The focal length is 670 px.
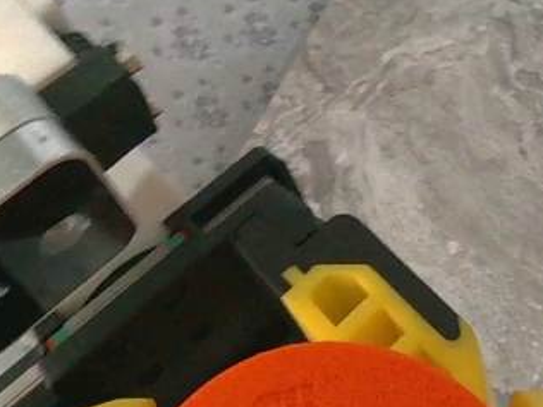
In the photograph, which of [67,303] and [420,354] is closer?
[420,354]

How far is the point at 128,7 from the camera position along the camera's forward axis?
2.427 ft

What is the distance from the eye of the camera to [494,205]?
0.46 m

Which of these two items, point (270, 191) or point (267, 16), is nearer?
point (270, 191)

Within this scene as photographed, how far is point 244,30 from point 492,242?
46.5 cm

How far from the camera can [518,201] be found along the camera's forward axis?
0.44 metres

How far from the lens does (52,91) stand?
0.12 metres

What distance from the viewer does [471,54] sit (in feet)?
1.76

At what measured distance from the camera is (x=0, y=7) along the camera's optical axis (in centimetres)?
13.3

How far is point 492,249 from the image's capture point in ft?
1.45

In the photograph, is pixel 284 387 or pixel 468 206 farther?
pixel 468 206

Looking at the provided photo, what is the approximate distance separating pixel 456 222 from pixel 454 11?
0.21 metres

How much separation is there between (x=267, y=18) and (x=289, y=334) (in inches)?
26.58

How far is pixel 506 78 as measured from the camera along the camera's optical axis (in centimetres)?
49.4

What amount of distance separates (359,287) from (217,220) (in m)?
0.04

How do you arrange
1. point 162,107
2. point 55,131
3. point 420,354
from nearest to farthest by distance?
point 55,131, point 420,354, point 162,107

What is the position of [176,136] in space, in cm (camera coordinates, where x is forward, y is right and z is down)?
(81.0, -11.2, -8.1)

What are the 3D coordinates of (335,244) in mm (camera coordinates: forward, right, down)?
(153, 15, 9)

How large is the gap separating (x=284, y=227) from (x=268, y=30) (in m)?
0.69

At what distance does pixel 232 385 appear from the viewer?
8.0cm

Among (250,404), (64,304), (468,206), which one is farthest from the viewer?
(468,206)

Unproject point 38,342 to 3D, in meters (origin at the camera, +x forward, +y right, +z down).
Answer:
(0.167, -0.056, 0.033)

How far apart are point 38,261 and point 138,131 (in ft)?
0.10
